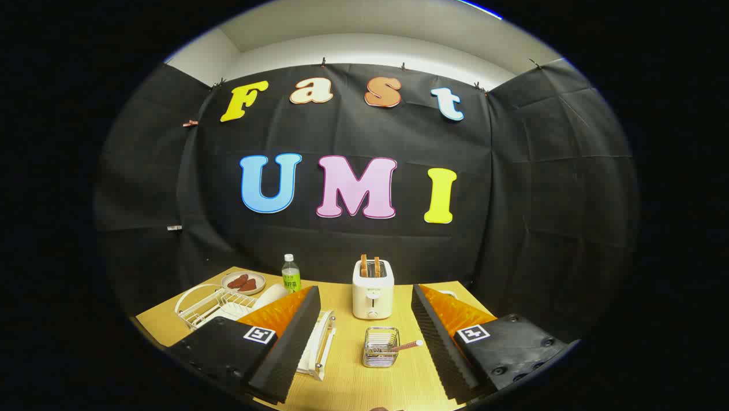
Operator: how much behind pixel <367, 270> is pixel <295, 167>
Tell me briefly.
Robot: The front-to-back separation from pixel <367, 270> back to pixel <295, 167> is 9.8 in.
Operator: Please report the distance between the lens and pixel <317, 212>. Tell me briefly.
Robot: Looking through the camera, pixel <317, 212> is about 31.9 in away.
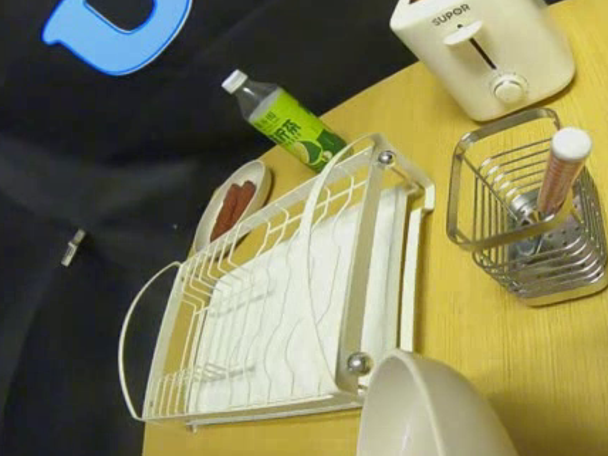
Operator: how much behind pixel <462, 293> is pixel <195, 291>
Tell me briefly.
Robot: The front-to-back separation from pixel <462, 293> back to pixel <195, 291> is 15.1 in.
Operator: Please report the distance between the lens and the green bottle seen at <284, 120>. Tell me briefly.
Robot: Looking through the camera, the green bottle seen at <284, 120> is about 22.7 in away.
